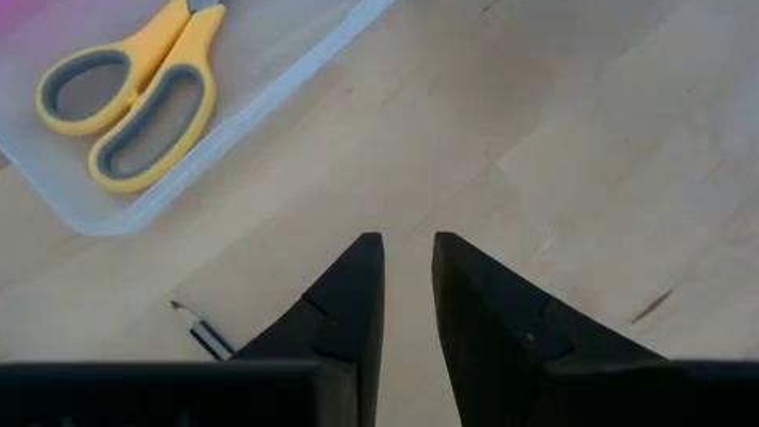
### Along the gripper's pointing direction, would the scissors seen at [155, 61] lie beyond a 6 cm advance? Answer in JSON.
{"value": true}

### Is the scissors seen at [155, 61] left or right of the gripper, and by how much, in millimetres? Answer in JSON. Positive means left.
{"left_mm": 107}

